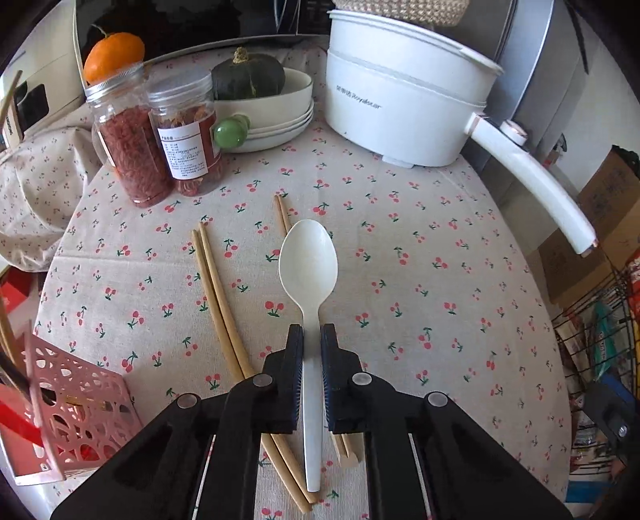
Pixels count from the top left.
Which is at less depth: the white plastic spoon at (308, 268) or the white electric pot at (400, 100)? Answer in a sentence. Weighing the white plastic spoon at (308, 268) against the white electric pot at (400, 100) for camera distance, the nearer is the white plastic spoon.
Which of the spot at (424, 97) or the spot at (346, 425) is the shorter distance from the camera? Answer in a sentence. Comparing the spot at (424, 97) with the spot at (346, 425), the nearer to the camera is the spot at (346, 425).
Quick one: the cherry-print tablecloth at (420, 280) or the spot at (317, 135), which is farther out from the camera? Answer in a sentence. Between the spot at (317, 135) and the cherry-print tablecloth at (420, 280), the one lying at greater depth is the spot at (317, 135).
